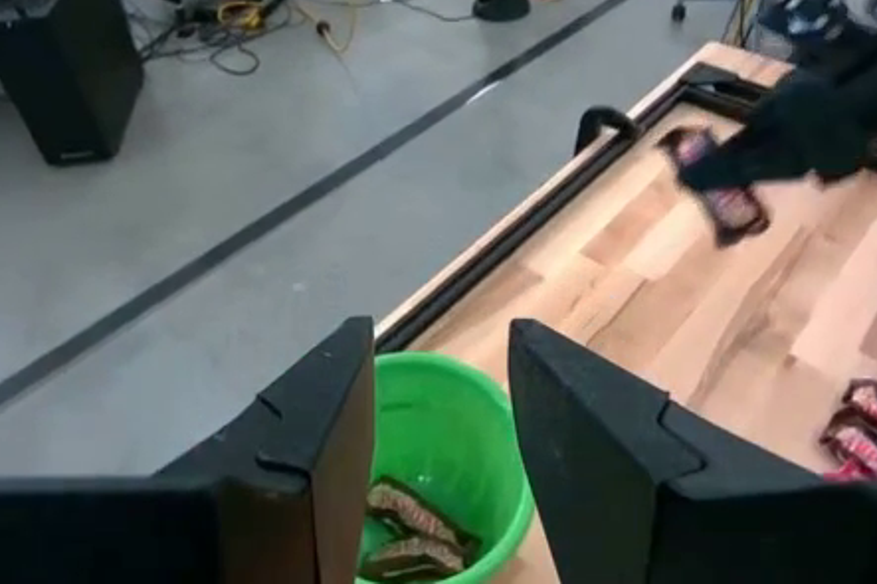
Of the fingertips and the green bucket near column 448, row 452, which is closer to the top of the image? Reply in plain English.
The fingertips are closer to the top edge than the green bucket near column 448, row 452.
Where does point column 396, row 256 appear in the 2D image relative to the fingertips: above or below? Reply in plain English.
Point column 396, row 256 appears above the fingertips in the 2D image.
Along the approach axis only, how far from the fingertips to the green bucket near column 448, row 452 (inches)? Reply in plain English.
Looking down the gripper's axis, the fingertips are behind the green bucket near column 448, row 452 by 12.6 in.
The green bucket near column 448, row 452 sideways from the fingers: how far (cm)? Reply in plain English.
I need to move sideways to line up with the green bucket near column 448, row 452, and the move is 3.8 cm right.
